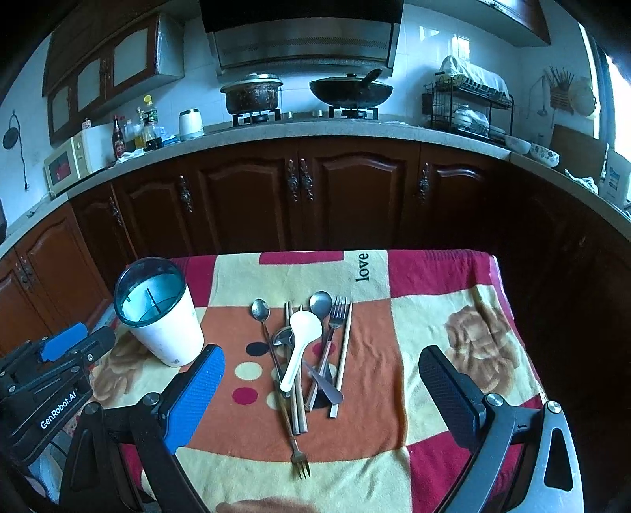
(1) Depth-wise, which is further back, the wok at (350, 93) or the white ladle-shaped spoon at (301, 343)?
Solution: The wok
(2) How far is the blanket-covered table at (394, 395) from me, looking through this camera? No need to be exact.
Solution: Approx. 289 millimeters
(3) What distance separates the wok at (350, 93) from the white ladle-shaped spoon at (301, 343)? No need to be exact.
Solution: Approx. 855 millimeters
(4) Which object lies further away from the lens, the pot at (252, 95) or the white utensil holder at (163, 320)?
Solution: The pot
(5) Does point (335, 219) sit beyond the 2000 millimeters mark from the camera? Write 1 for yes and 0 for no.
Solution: 0
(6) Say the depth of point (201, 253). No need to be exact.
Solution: Approx. 923 millimeters
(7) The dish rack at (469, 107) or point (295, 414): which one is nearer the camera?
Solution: Point (295, 414)
